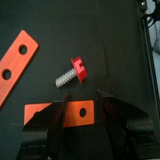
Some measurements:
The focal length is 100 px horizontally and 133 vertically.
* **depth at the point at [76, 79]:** 6.6 inches
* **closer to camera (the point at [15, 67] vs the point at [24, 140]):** the point at [24, 140]
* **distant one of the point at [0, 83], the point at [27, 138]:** the point at [0, 83]
